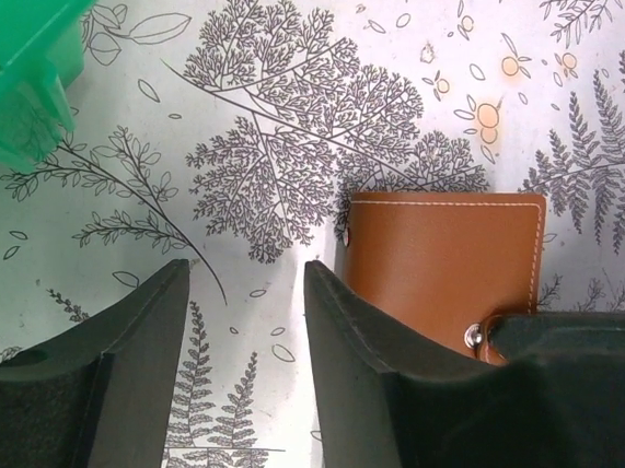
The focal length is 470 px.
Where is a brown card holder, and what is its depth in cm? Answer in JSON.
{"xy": [442, 266], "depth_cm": 16.6}
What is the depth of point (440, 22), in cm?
18.2
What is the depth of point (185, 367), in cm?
15.3
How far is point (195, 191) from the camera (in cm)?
15.3
